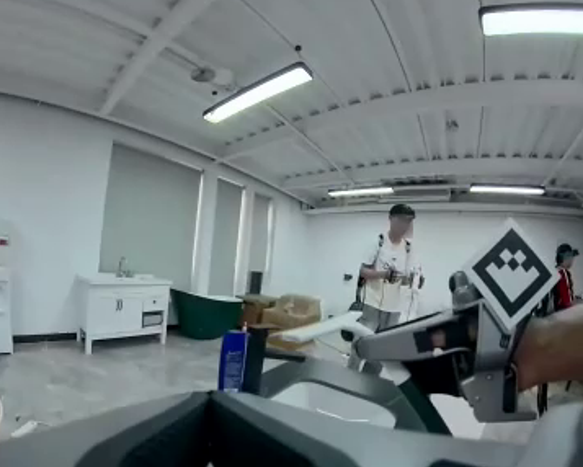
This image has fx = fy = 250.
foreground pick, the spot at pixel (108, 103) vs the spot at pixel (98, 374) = spot at pixel (98, 374)
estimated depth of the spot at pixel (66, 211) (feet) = 6.3
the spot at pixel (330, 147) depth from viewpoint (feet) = 12.3
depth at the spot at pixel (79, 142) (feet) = 6.8
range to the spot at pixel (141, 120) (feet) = 8.4
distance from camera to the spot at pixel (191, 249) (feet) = 11.6
